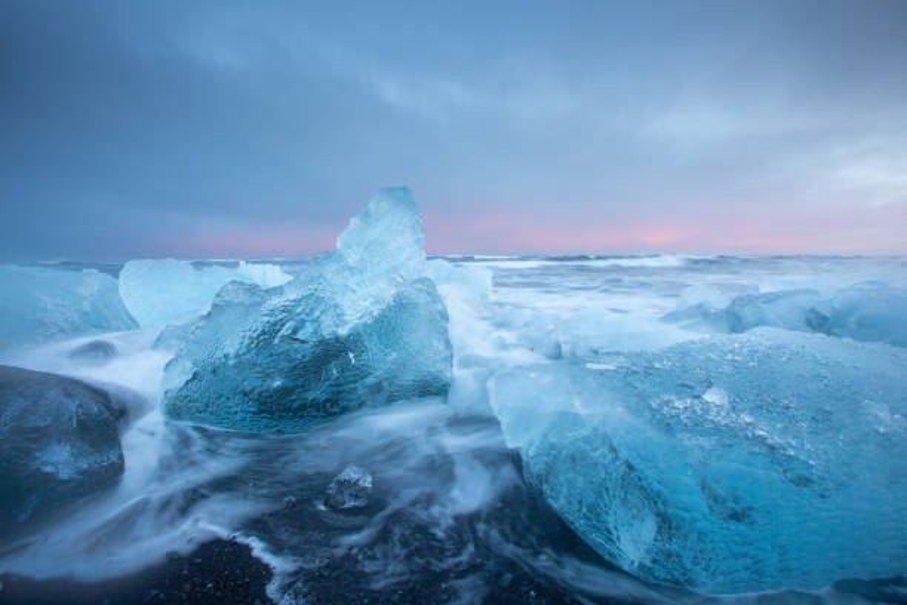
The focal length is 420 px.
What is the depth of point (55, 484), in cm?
125.2
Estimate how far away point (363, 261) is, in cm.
211.9
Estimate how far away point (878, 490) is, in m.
1.065
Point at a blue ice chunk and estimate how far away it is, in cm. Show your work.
Location: (319, 334)
Endpoints: (168, 411), (429, 280)
Apparent size = √((429 - 168)² + (411 - 280)²) = 292 px
Actual size ≈ 130.0 cm
Depth = focal length × actual size / apparent size = 420 × 130.0 / 292 = 187.0 cm
